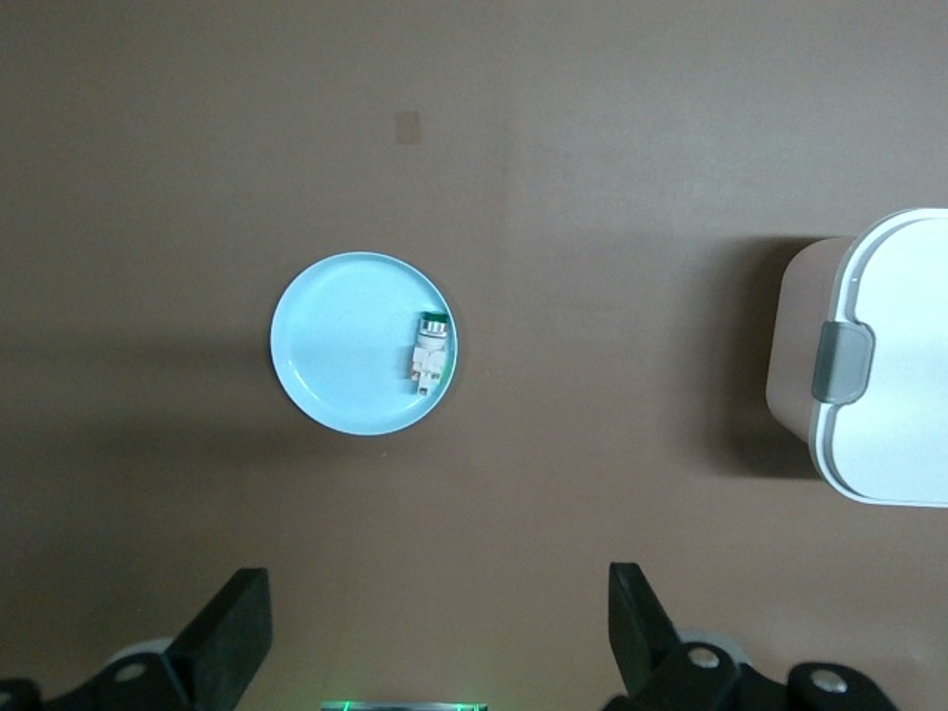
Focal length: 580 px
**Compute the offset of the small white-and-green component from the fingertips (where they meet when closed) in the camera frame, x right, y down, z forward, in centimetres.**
-3.6, -6.9, 39.0

